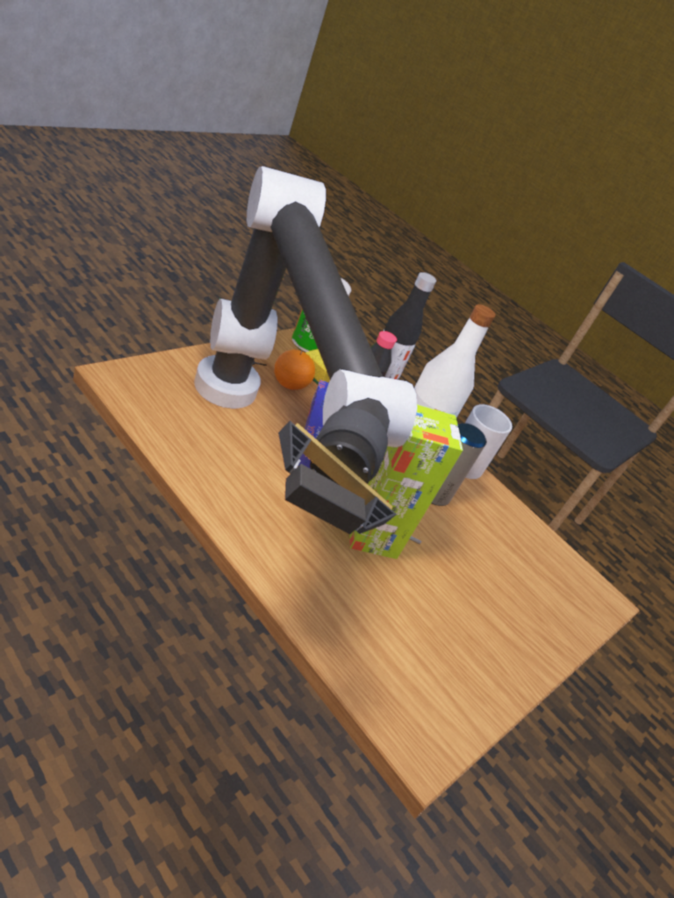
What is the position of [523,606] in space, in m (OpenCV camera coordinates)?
(0.265, 0.224, 1.028)

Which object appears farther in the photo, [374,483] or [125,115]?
[125,115]

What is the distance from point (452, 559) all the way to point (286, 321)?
213.1 cm

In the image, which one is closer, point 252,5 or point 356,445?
point 356,445

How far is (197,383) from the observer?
1.128 m

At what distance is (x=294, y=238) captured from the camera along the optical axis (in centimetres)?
89.3

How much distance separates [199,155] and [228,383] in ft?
10.974

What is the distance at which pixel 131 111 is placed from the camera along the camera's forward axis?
3.910 meters

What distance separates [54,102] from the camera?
359.2 cm

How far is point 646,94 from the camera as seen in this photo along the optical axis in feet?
10.796

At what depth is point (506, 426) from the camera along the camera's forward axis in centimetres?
118.6

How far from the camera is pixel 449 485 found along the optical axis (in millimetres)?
1095

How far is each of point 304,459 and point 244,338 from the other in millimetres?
197

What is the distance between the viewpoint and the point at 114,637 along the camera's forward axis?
5.586 ft

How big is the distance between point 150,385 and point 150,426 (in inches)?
3.77

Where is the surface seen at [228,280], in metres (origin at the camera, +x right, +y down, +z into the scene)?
(-0.467, -0.728, 3.121)

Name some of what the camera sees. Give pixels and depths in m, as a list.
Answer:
- box [412, 480]: 0.914 m

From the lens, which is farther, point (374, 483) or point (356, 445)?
point (374, 483)
